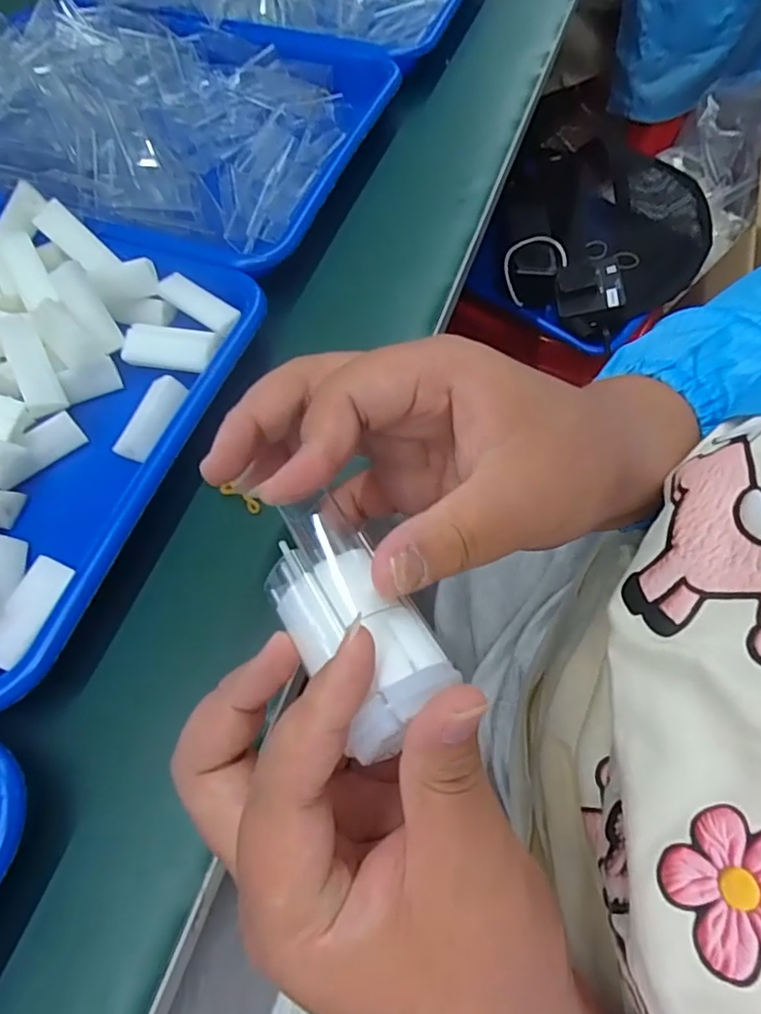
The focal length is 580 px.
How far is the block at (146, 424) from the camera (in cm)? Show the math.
Endpoints: (176, 378), (126, 459)
True size ≈ 4.7 cm
Size in the image = sqrt((176 - 126)^2 + (459 - 378)^2) = 95 px
Depth = focal length * true size / size in the image = 580 * 4.7 / 95 = 28.7 cm
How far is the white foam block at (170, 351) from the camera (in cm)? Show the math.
Endpoints: (124, 342), (215, 353)
True size ≈ 4.8 cm
Size in the image = sqrt((215 - 124)^2 + (353 - 342)^2) = 92 px
Depth = focal length * true size / size in the image = 580 * 4.8 / 92 = 30.3 cm
